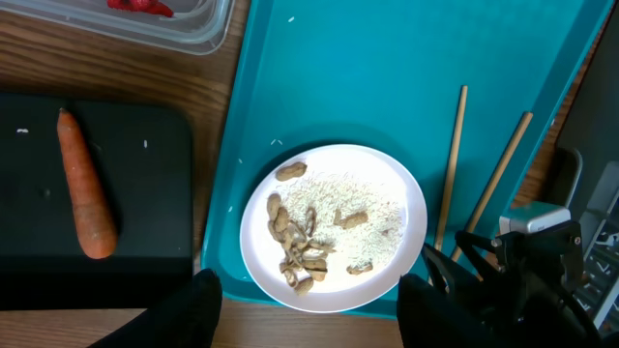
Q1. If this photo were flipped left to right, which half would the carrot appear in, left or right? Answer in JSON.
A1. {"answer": "right"}

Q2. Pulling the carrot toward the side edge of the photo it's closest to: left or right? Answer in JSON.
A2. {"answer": "left"}

